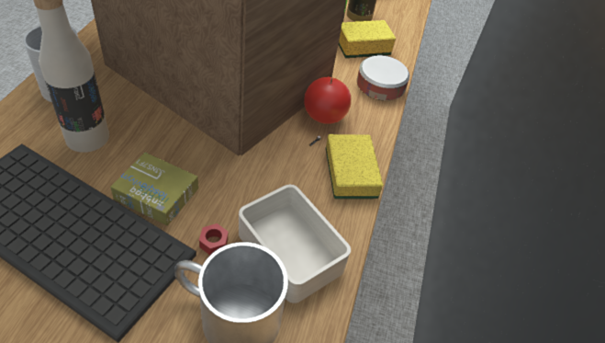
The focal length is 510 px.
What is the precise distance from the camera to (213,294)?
1.882ft

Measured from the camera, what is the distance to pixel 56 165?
26.19 inches

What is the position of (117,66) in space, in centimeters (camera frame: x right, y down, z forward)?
(-30.0, -16.9, 81.0)

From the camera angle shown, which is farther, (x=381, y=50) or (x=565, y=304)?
(x=381, y=50)

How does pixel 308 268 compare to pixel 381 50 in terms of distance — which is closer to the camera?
pixel 308 268

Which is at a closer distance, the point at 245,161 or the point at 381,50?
the point at 245,161

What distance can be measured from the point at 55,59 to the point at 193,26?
167 mm

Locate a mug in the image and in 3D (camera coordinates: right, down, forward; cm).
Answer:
(239, 295), at (-7.3, 14.2, 58.3)

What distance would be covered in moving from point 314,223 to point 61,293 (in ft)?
0.981

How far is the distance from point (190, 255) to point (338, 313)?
18.5 cm

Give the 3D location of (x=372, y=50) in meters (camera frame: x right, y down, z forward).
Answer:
(0.126, -0.219, 0.915)

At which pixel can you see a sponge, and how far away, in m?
(352,166), 0.700 m

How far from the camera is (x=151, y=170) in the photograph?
0.661 metres

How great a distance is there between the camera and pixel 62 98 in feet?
2.070

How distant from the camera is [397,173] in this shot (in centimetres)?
191.5

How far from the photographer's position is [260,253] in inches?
21.17

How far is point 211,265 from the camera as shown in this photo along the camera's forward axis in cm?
52.5

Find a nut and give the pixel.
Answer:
(211, 233)

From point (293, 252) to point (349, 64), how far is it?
0.410m

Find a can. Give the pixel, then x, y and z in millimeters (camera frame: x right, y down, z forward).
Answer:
[383, 78], at (132, -152, 830)

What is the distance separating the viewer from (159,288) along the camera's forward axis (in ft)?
1.861
